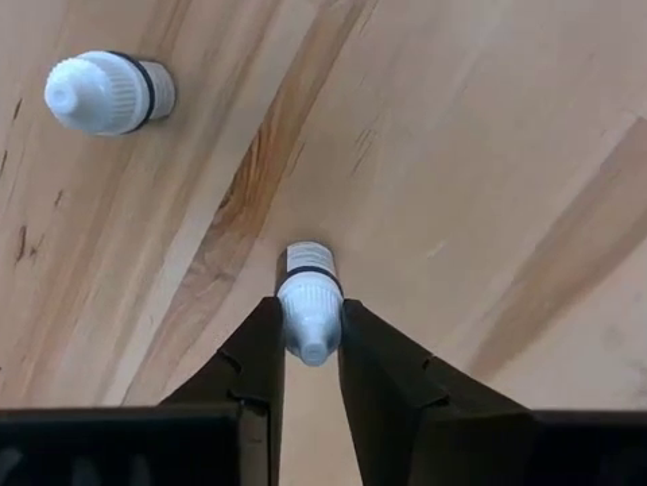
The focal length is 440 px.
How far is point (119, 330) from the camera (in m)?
0.15
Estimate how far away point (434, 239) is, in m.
0.14
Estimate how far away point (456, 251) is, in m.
0.14
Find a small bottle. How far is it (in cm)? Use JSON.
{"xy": [109, 92], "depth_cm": 8.5}
